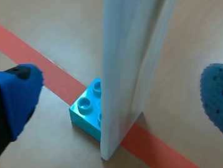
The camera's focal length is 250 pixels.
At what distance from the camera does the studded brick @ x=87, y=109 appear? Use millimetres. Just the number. 151
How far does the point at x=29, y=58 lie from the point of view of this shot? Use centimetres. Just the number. 19.3
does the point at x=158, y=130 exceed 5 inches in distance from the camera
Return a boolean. true
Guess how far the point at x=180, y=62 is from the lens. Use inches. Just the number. 8.0
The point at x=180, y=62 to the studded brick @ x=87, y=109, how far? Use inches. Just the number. 3.7
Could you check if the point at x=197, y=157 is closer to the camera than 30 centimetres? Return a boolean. true
